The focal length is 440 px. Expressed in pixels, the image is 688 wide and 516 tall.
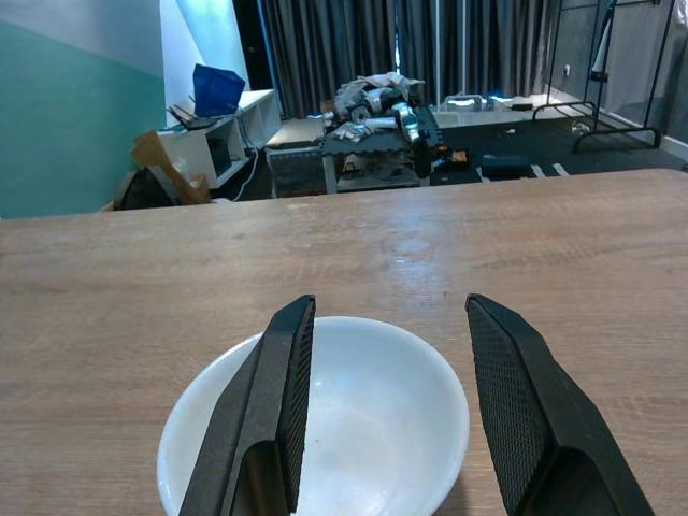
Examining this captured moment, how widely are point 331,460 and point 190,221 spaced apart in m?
0.434

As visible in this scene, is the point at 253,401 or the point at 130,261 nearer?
the point at 253,401

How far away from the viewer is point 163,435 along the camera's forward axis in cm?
20.8

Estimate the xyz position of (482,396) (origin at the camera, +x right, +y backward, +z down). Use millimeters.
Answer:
(33, -100, 34)

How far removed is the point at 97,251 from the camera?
542 millimetres

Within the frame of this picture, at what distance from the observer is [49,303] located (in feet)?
1.427

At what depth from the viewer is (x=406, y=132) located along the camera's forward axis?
5.364 ft

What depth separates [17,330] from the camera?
1.303ft

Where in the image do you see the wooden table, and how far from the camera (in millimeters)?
(130, 301), 420 millimeters

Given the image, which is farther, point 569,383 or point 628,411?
point 628,411

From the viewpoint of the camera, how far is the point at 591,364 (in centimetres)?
27.8

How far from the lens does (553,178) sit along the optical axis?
0.572m

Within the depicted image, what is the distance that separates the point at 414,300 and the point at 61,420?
0.270m

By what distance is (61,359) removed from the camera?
0.352 m

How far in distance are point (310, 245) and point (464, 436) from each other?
30.4 cm

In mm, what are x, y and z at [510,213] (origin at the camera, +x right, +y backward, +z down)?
(191, -491, -43)

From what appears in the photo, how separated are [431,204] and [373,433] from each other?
0.353 metres

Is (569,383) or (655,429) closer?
(569,383)
